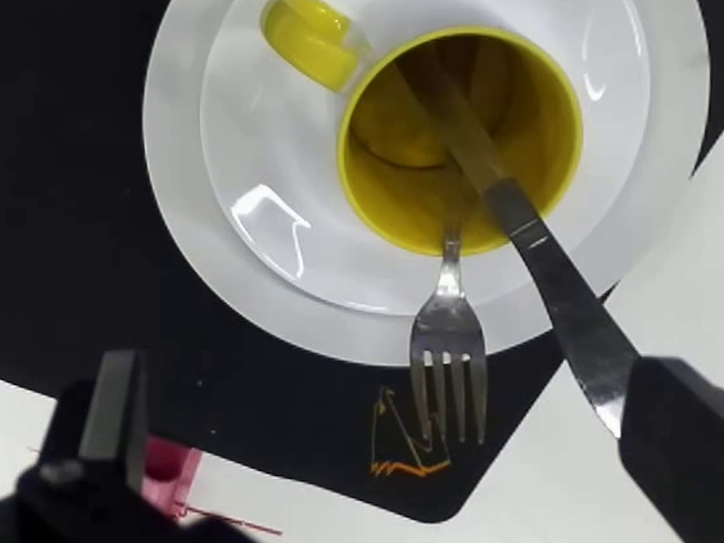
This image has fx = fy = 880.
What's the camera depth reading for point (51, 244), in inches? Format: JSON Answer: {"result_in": 17.4}
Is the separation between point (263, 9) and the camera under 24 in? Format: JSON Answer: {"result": true}
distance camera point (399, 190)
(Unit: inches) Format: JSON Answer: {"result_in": 15.6}
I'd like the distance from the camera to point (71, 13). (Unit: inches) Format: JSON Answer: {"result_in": 15.4}
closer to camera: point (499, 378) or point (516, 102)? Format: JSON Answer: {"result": "point (516, 102)"}
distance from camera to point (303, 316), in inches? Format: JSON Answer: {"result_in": 17.4}
